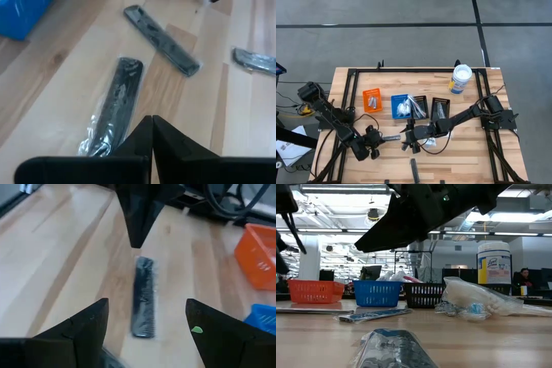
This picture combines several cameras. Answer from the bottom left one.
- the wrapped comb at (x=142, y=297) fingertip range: 4.6 inches
